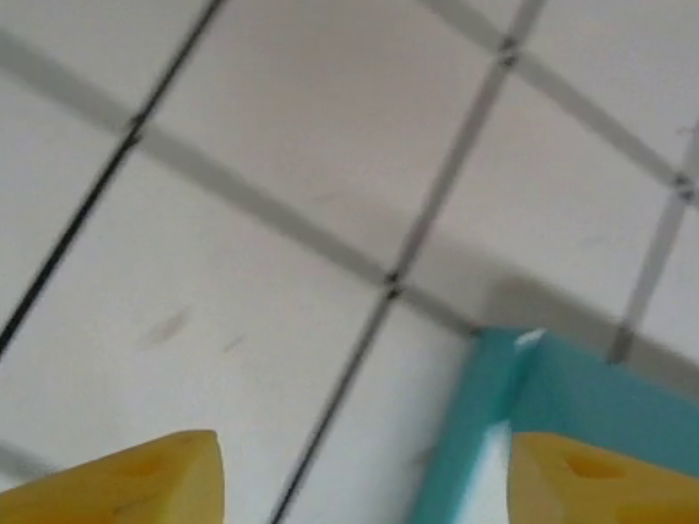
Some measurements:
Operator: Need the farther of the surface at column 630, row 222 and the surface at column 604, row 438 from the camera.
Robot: surface at column 630, row 222
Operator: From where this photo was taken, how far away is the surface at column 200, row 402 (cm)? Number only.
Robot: 22.1
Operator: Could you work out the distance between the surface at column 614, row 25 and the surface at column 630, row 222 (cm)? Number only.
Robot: 8.1
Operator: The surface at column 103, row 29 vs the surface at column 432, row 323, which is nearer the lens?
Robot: surface at column 103, row 29
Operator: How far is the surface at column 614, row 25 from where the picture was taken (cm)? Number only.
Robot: 27.9
